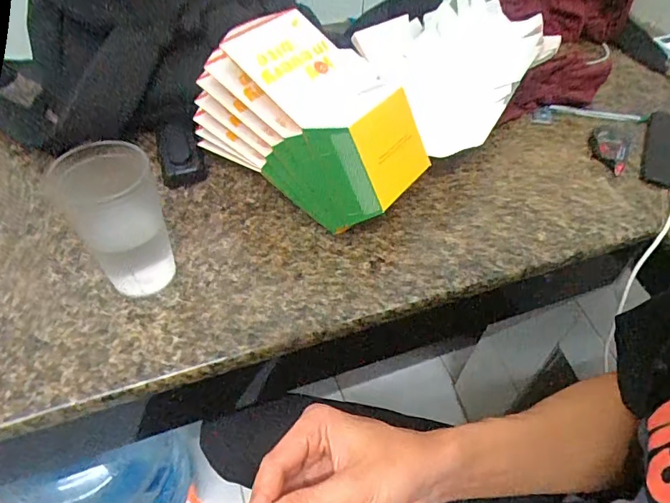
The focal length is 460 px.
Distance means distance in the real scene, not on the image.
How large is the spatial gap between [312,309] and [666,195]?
0.445 meters

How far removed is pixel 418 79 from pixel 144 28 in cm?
50.9

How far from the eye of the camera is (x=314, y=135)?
0.418m

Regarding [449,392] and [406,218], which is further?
[449,392]

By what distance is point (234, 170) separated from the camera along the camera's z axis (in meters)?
0.558

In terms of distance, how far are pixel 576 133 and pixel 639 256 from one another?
0.641 ft

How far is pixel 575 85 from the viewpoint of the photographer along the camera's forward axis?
0.666 meters

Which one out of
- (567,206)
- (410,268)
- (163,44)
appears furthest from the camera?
(163,44)

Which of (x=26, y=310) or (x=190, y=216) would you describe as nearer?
(x=26, y=310)

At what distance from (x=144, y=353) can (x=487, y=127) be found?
115.9 cm

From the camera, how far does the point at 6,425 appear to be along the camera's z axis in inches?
14.19

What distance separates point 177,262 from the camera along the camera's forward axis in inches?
18.40

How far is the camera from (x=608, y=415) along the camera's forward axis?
0.364m

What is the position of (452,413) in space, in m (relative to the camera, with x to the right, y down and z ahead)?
(0.312, 0.430, 1.227)

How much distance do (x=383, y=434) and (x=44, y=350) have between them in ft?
0.984

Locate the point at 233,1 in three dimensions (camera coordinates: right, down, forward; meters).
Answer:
(-0.139, -0.343, 0.637)

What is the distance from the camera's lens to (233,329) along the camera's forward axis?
0.422 meters

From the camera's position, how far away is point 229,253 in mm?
479

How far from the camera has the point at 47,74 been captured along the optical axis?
0.603m

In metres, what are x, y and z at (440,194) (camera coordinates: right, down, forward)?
(0.125, -0.067, 0.548)

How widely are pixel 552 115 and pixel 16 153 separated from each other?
70.6 cm

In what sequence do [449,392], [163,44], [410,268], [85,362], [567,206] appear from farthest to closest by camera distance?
[449,392]
[163,44]
[567,206]
[410,268]
[85,362]

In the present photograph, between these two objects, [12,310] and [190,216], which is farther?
[190,216]
